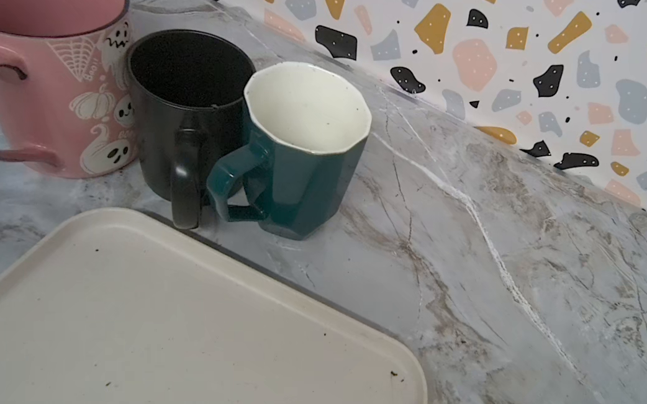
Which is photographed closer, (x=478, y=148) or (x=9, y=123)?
(x=9, y=123)

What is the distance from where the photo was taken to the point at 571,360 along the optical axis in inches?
13.02

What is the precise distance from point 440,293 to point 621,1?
33.9 cm

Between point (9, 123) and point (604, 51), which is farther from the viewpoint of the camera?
point (604, 51)

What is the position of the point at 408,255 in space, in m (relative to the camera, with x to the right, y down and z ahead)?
(0.079, 0.045, 0.369)

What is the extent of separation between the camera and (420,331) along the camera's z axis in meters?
0.327

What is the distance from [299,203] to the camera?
304 mm

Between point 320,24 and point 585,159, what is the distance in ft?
1.263

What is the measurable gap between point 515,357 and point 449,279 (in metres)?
0.082

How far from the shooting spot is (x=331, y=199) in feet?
1.021

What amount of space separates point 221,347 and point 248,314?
2.6 cm

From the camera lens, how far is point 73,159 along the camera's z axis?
336mm

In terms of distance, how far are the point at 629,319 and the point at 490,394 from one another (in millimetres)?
190

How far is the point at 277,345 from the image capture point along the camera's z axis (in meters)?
0.302

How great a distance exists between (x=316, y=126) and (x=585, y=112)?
13.96 inches

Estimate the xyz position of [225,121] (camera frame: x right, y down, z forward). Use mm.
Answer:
(-61, -51, 300)

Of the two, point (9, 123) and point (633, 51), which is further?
point (633, 51)

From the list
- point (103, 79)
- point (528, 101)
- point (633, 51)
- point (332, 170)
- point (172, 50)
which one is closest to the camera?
point (332, 170)

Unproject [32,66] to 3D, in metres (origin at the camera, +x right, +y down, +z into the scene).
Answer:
(-0.158, -0.072, 0.275)

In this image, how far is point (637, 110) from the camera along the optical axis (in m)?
0.431

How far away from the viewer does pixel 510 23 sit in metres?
0.436

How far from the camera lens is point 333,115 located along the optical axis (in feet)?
1.052

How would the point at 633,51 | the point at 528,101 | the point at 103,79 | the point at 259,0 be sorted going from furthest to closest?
1. the point at 259,0
2. the point at 528,101
3. the point at 633,51
4. the point at 103,79
